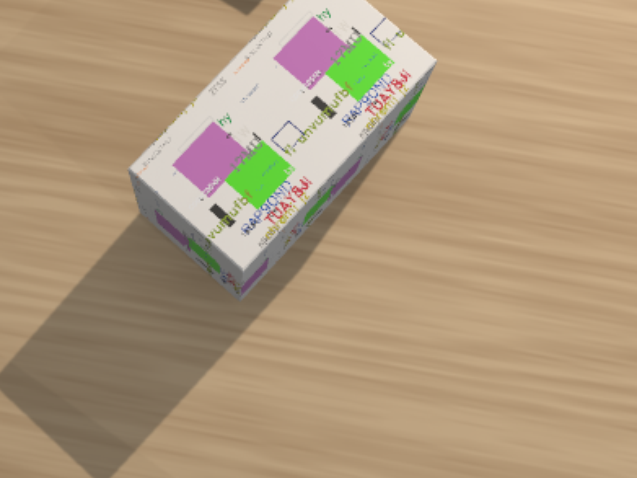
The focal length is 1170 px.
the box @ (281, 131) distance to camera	20.0 inches
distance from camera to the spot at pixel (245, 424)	22.0 inches
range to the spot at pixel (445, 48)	24.0 inches
